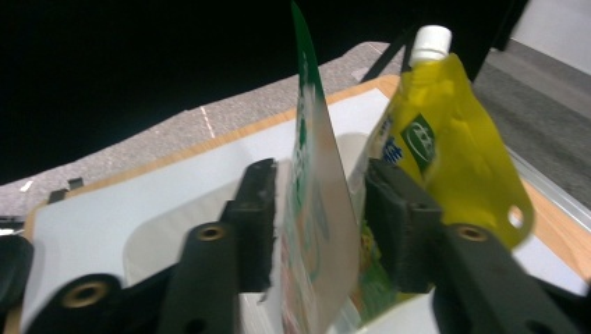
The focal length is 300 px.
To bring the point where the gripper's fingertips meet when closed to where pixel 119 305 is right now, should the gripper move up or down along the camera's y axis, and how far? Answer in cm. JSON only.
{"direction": "down", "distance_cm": 1.7}

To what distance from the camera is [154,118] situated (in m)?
1.212

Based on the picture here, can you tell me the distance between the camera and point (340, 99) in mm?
464

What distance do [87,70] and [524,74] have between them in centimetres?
179.6

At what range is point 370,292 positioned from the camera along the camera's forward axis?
20.8 centimetres

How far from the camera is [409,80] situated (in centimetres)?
19.1

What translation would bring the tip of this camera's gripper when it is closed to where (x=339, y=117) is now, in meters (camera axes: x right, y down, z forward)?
(0.056, -0.081, 0.324)

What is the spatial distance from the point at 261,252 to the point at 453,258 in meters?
0.046

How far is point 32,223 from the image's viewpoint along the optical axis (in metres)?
0.376

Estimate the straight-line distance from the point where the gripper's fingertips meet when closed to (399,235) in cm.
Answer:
4.0

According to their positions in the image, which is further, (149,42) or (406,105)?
(149,42)

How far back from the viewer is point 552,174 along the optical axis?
1058mm

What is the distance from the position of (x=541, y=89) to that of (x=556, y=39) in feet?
0.700

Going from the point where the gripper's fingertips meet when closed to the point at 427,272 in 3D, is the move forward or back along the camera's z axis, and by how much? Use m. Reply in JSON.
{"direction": "back", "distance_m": 0.034}

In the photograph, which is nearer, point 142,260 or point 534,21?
point 142,260

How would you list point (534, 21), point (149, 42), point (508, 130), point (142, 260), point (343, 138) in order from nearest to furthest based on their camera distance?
point (142, 260) < point (343, 138) < point (149, 42) < point (508, 130) < point (534, 21)

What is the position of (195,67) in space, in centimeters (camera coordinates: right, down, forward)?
(-37.0, -37.8, 113.5)

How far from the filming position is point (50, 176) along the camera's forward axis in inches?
52.10

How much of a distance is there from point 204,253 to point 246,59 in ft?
4.050

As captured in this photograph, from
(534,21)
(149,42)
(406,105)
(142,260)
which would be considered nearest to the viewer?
(406,105)

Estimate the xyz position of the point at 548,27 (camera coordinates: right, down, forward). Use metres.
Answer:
(1.101, -0.610, 1.301)

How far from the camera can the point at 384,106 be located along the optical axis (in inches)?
17.31

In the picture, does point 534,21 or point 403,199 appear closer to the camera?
point 403,199

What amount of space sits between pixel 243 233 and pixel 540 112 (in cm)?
158.0

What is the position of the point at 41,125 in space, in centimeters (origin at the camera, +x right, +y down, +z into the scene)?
(-86.7, -14.4, 102.7)

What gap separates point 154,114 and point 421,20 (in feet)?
3.794

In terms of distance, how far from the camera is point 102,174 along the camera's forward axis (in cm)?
129.9
